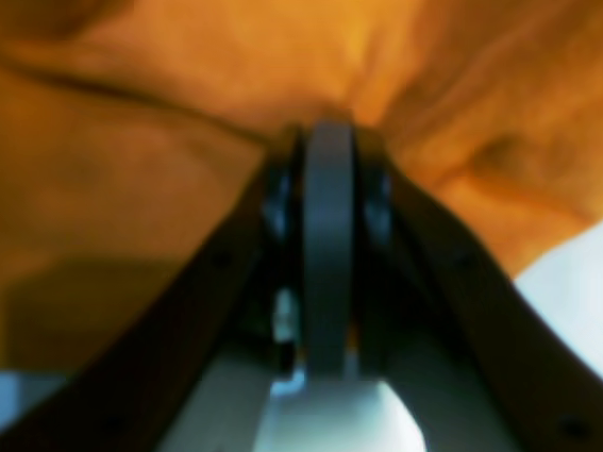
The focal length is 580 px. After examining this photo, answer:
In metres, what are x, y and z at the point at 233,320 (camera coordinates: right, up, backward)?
(-0.009, -0.012, -0.076)

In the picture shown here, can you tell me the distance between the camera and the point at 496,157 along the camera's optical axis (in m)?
0.11

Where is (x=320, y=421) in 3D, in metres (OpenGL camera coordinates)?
(0.004, -0.040, -0.119)

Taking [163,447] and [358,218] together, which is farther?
[358,218]

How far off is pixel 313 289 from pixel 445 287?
24 millimetres

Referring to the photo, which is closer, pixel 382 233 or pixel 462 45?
pixel 382 233

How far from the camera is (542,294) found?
11.8 centimetres

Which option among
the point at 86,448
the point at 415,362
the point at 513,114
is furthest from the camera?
the point at 513,114

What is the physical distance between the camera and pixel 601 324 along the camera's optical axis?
0.12 meters

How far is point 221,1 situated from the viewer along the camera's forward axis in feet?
0.38

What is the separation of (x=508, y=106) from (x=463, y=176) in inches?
0.63

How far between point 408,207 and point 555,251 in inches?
1.73

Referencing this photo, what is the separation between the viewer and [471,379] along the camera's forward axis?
6.5 cm

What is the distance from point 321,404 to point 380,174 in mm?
51

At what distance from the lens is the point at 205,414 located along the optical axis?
0.07m

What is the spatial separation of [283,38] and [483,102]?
41 mm

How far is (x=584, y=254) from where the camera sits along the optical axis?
119 mm

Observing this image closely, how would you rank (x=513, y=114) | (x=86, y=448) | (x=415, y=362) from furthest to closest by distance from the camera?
(x=513, y=114) → (x=415, y=362) → (x=86, y=448)

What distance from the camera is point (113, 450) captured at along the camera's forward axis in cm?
5.5

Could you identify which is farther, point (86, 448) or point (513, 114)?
point (513, 114)

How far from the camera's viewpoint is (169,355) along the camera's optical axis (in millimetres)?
68

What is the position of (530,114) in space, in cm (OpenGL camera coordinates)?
(4.5, 2.2, -11.1)

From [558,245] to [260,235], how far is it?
66mm
